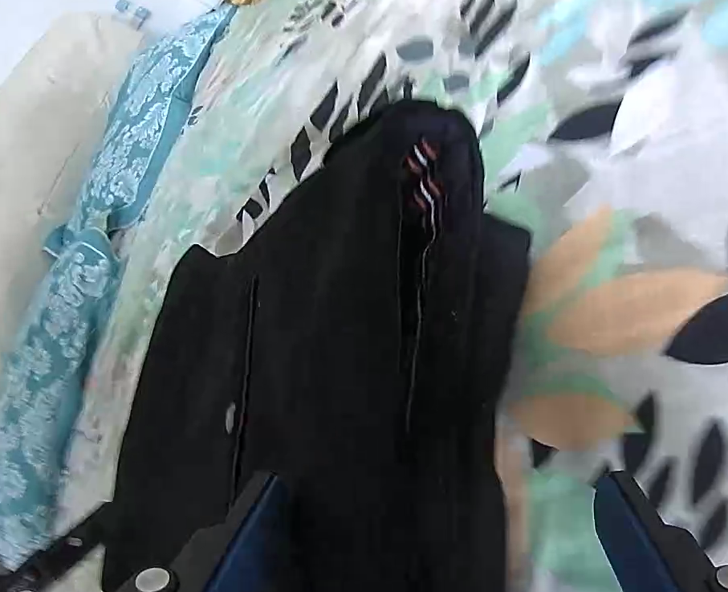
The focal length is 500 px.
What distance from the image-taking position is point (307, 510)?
137mm

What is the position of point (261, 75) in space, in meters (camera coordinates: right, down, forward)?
(-0.146, -0.299, 0.614)

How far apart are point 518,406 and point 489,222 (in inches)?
2.48

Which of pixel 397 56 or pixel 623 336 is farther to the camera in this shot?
pixel 397 56

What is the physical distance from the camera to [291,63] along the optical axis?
20.76 inches

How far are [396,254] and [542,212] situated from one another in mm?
68

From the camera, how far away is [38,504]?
667 millimetres

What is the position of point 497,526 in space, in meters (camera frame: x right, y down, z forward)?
(0.036, 0.064, 0.123)

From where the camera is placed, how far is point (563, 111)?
0.180m

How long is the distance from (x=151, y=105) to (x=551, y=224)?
106.1 cm

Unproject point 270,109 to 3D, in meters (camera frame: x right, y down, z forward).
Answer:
(-0.104, -0.198, 0.494)

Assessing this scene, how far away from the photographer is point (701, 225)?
4.68 inches

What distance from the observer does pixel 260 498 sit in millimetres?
101

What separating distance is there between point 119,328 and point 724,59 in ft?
2.312

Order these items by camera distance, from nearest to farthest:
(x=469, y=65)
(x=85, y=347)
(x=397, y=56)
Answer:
1. (x=469, y=65)
2. (x=397, y=56)
3. (x=85, y=347)

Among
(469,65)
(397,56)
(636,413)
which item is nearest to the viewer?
(636,413)

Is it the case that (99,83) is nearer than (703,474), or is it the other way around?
(703,474)

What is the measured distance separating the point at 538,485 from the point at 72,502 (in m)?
0.713

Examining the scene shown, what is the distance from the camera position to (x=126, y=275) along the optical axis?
0.733 metres

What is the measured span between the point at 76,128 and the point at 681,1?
1.450 meters

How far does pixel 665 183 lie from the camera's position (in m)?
0.133

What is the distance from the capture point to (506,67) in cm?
21.9

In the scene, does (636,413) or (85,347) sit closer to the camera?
(636,413)
